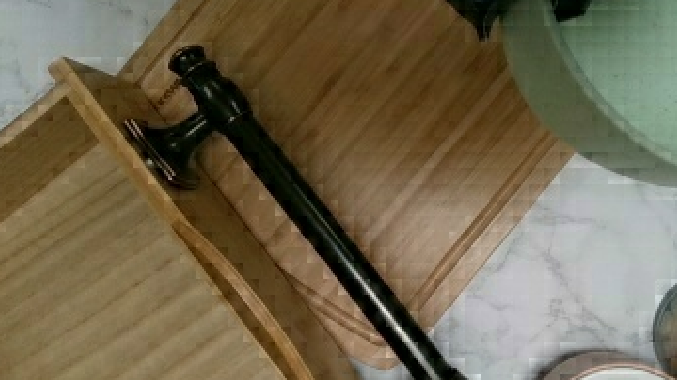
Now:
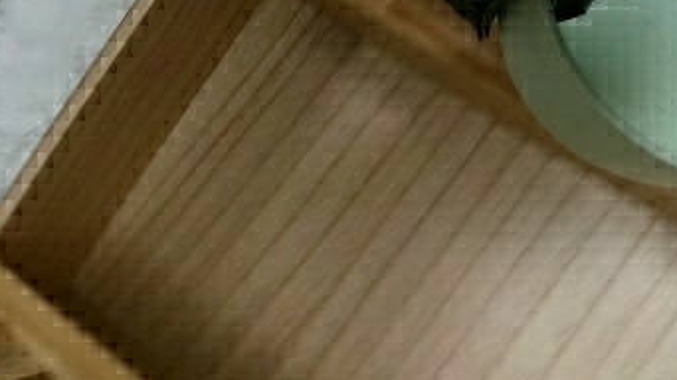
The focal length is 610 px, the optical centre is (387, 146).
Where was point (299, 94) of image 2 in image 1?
[126, 216]
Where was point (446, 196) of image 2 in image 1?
[215, 340]
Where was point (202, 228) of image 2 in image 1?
[14, 301]
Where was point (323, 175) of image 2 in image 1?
[124, 290]
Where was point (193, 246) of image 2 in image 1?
[3, 313]
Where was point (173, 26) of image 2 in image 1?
[14, 160]
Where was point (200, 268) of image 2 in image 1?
[4, 333]
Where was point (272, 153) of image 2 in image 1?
[88, 258]
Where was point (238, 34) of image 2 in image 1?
[90, 149]
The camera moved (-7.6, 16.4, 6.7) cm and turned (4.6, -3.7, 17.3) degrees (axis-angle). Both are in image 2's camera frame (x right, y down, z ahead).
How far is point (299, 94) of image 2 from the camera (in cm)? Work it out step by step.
Same point in image 1: (126, 216)
Lens distortion: small
Without the rotation = (126, 216) rotated by (-4.6, 3.7, -17.3) degrees = (206, 332)
Disparity in y = 332 − 94 = 238 px
Pixels from centre = 332 − 146 = 186 px
Depth = (focal length × move down − pixels from centre × move ahead) ÷ disparity = (610 × 16.4 − 186 × 6.7) ÷ 238 = (10004 − 1246.2) ÷ 238 = 8757.8 ÷ 238 = 36.8 cm
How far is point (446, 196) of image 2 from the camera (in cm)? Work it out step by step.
Same point in image 1: (215, 340)
Lens distortion: small
Without the rotation = (215, 340) rotated by (-4.6, 3.7, -17.3) degrees = (325, 430)
Disparity in y = 430 − 196 = 234 px
Pixels from centre = 430 − 146 = 284 px
Depth = (focal length × move down − pixels from centre × move ahead) ÷ disparity = (610 × 16.4 − 284 × 6.7) ÷ 234 = (10004 − 1902.8) ÷ 234 = 8101.2 ÷ 234 = 34.6 cm
